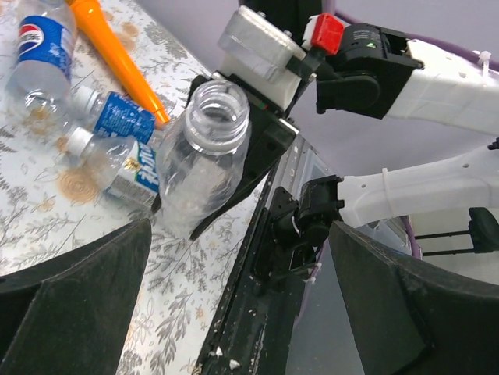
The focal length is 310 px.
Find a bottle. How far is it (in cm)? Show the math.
Position in the image: (199, 168)
Edges: (166, 134), (238, 182)
Size in the image = √((238 − 166)² + (182 − 134)²) = 87 px
Actual size ≈ 5.4 cm
Depth = focal length × actual size ÷ size in the image = 310 × 5.4 ÷ 87 = 19.2 cm
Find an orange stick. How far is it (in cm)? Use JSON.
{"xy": [117, 55], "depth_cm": 45.0}
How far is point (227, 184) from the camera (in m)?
0.19
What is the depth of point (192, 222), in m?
0.24
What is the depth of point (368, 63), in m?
0.26
